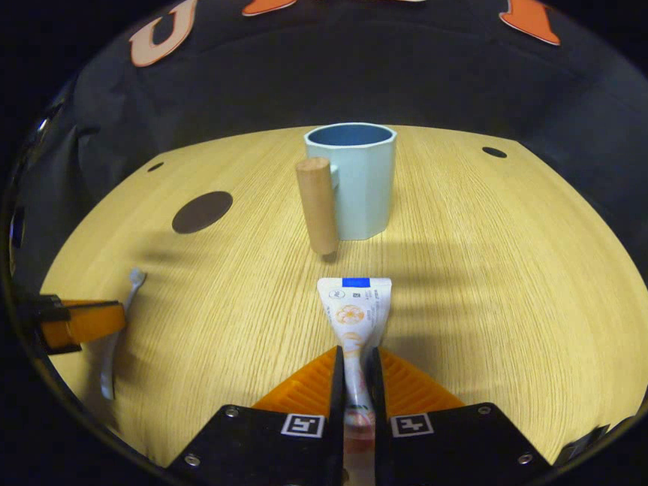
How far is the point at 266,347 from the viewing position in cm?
16.0

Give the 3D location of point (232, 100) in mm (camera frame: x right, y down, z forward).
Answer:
(-229, -379, 446)

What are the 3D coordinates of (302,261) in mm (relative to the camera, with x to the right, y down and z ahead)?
(-20, 18, 217)

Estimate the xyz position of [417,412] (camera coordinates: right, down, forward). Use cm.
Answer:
(3.3, 7.4, 6.6)

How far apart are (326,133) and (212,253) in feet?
0.582

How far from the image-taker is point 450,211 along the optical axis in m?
0.246

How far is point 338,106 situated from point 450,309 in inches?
19.89

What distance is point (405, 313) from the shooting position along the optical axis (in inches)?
6.56

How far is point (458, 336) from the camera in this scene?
0.474 feet

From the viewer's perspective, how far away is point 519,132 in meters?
0.378

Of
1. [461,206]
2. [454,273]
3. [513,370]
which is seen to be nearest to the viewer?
[513,370]

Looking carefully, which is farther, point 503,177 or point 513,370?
point 503,177

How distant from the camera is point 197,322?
18.1cm

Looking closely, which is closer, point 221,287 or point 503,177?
point 221,287

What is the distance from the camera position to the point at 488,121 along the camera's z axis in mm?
391

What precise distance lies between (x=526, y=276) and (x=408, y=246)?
0.414 feet

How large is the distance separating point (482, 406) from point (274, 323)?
15.4 centimetres

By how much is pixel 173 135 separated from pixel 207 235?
0.543 m

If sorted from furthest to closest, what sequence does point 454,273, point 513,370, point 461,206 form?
point 461,206 > point 454,273 > point 513,370

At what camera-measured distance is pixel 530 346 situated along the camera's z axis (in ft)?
0.394

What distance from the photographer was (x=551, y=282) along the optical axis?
154mm

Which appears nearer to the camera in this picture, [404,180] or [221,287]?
[221,287]

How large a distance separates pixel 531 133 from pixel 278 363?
2.299ft
